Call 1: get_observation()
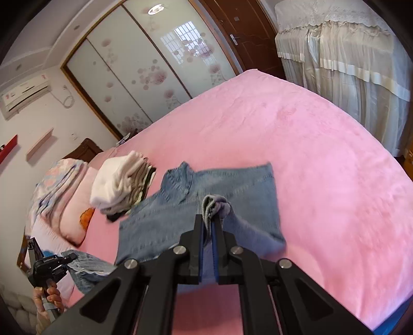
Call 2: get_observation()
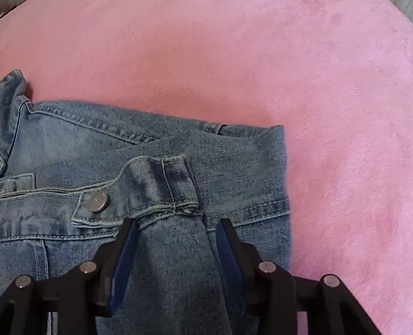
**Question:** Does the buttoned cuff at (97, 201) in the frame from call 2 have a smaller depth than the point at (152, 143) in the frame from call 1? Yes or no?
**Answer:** Yes

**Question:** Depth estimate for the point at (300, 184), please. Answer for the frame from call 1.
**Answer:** 32.0 cm

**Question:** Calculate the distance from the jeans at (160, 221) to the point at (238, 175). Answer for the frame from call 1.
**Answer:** 28.0 cm

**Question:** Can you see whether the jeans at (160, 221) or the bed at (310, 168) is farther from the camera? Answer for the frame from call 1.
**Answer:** The jeans

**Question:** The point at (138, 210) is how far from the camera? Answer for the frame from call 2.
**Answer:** 12.6 cm

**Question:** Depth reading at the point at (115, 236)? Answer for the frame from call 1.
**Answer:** 57.3 cm

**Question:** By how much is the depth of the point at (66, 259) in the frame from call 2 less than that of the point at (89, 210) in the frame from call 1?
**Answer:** 73.3 cm

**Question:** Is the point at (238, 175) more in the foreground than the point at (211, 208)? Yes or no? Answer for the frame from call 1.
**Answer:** No

